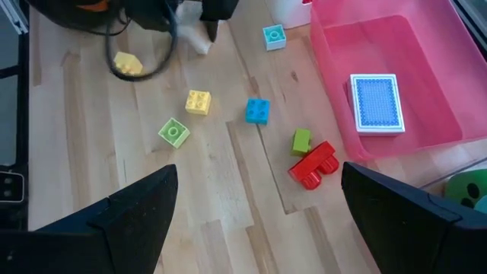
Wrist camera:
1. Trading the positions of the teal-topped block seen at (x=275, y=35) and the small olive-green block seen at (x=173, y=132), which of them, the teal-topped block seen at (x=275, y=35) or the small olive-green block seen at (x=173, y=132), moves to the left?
The teal-topped block.
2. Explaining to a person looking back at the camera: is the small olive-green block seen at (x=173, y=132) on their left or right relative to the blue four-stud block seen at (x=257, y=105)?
Right.
